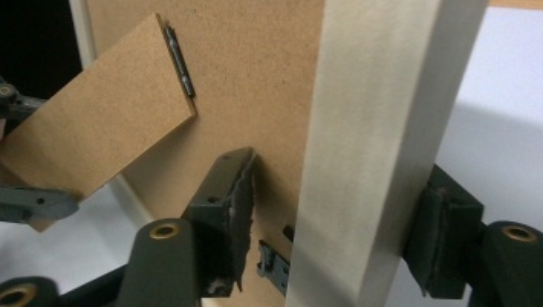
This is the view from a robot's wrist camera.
> What depth does the camera see the spot at <508, 81> at?
0.199 metres.
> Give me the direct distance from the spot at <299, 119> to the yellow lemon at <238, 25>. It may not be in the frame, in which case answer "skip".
skip
> At which pixel can you see a small dark metal hinge, and how far away, in metres? It may not be in the frame, in which case answer "skip".
<178, 61>, 0.147 metres
> Tell me the distance between the spot at <393, 228> and the spot at <265, 197>.
0.050 metres.
